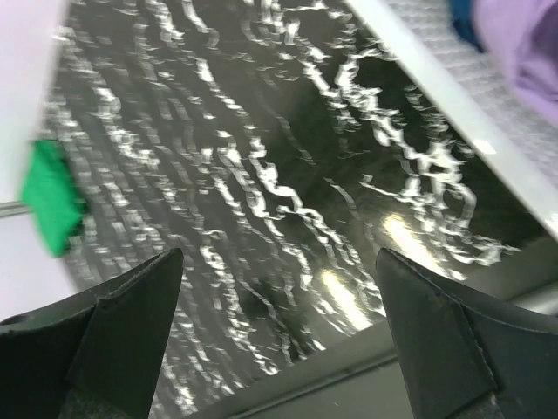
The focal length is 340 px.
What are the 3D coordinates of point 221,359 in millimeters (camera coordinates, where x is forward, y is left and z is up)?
(541, 96, -232)

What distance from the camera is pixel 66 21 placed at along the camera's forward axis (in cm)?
59.8

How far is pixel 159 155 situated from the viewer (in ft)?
1.703

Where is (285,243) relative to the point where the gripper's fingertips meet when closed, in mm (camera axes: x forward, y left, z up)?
(259, -5, -17)

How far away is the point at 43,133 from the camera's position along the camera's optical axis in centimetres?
76.8

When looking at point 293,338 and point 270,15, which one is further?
point 293,338

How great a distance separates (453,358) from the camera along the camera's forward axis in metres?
0.085

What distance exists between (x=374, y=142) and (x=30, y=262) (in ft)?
3.114

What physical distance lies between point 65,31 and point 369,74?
23.40 inches

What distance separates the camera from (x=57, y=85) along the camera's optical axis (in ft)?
2.209

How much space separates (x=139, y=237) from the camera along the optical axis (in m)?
0.610

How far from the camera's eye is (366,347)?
0.375m

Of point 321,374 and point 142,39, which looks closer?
point 321,374

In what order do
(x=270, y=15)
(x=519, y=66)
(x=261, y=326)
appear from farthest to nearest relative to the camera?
(x=261, y=326)
(x=270, y=15)
(x=519, y=66)

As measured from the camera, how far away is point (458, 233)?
29.0cm

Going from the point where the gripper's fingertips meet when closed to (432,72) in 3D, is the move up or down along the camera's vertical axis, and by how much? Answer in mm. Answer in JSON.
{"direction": "up", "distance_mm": 93}

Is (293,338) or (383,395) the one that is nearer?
(383,395)

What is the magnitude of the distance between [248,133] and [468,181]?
24.1 centimetres

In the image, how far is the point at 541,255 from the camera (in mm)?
260

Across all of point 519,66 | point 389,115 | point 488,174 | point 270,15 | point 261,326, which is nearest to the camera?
point 519,66

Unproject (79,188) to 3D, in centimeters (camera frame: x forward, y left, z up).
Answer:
(71.6, 42.8, 5.3)

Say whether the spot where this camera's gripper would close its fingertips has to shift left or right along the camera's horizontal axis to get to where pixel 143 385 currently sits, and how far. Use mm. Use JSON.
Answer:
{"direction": "left", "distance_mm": 43}

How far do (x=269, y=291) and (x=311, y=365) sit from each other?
0.345 ft

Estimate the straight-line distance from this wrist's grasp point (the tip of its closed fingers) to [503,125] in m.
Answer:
0.132

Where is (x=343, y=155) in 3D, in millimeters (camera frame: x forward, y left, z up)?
(338, -60, 57)

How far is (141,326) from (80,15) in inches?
25.91

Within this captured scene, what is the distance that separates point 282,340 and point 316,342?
2.13 inches
